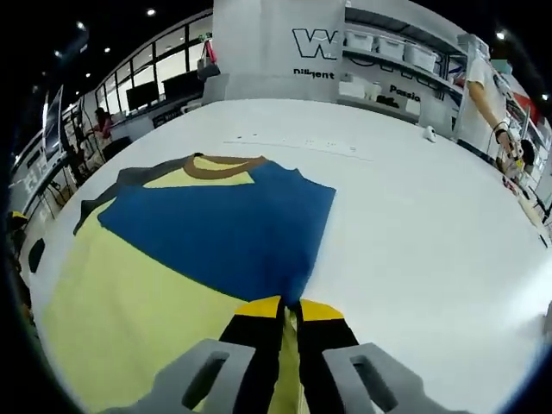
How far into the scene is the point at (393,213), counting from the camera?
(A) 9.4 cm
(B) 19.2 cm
(B) 19.2 cm

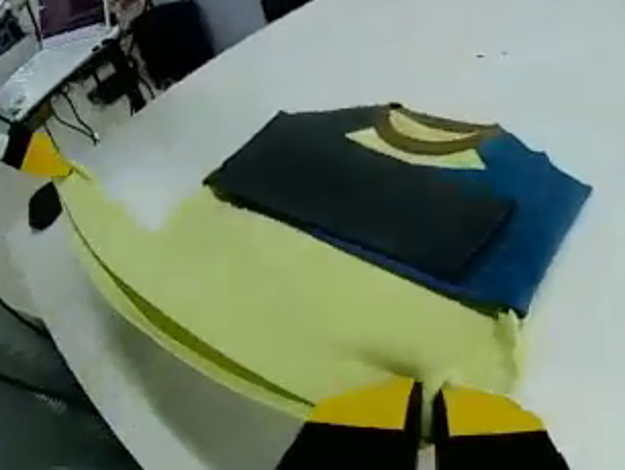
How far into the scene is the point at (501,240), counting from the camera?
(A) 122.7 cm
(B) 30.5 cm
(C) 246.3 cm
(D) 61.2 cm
(B) 30.5 cm

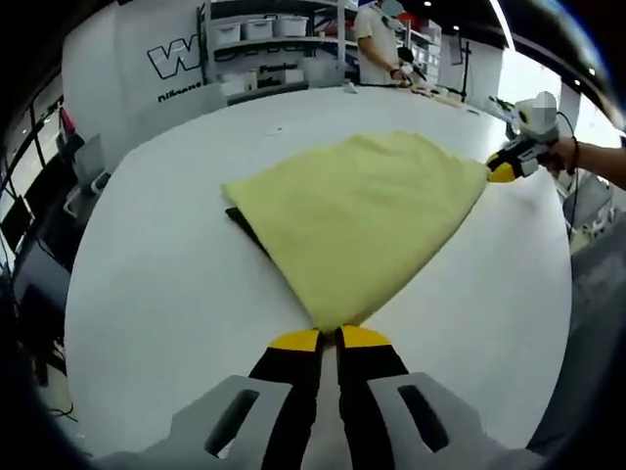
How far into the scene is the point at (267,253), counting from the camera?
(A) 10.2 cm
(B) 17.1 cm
(B) 17.1 cm

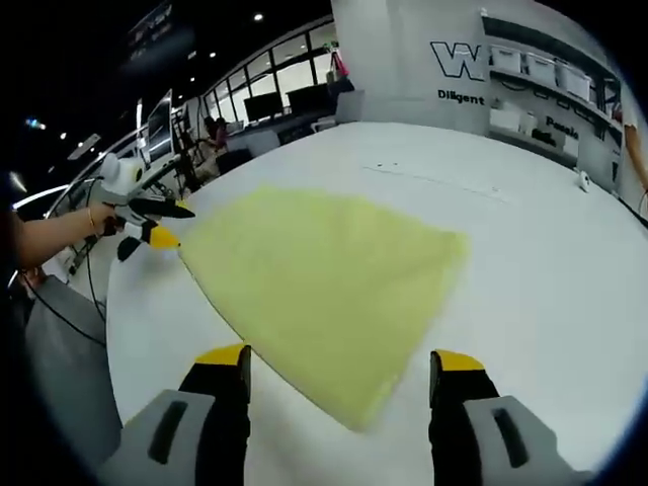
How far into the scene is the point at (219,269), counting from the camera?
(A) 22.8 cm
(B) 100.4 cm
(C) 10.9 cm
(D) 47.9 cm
(A) 22.8 cm

